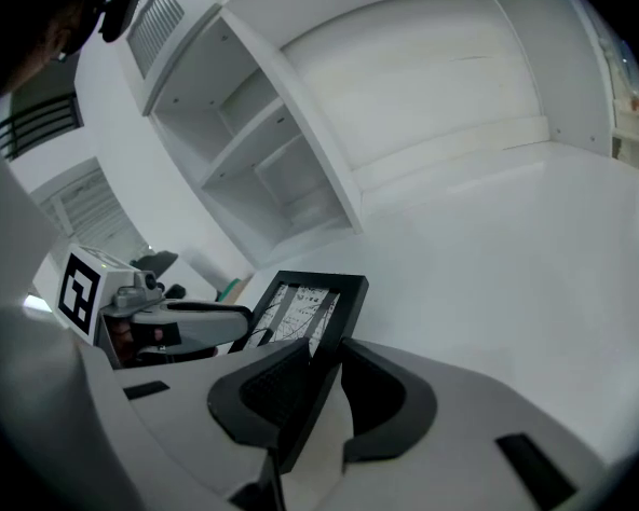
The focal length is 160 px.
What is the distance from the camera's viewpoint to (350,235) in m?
0.301

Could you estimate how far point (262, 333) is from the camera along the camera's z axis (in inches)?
5.49

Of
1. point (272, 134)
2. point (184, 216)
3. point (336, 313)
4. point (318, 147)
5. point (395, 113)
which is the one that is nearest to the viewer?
point (336, 313)

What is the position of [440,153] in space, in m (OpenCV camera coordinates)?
(0.328, -0.282, 0.340)

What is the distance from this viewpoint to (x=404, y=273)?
169 mm

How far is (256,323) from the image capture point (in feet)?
0.485

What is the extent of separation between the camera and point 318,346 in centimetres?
11.1

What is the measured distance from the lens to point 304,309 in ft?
0.432

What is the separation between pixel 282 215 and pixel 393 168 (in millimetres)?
384

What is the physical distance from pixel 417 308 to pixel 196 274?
102.1 centimetres

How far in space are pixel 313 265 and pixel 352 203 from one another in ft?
0.430

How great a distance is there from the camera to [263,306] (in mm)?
154

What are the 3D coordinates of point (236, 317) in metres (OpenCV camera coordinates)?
(-0.077, 0.057, 0.138)

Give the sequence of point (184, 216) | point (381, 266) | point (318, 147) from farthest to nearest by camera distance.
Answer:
point (184, 216) > point (318, 147) > point (381, 266)

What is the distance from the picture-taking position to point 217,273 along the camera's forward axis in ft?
3.086

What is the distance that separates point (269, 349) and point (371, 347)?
0.062 meters

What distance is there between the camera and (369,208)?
346 mm

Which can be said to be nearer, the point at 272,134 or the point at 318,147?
the point at 318,147

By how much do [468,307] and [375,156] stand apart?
0.444 metres

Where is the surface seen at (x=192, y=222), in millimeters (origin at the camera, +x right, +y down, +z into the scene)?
(-693, -182, 763)

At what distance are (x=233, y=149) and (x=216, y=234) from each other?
0.643m

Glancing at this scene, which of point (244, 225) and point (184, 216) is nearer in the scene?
point (244, 225)

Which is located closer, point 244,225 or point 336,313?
point 336,313
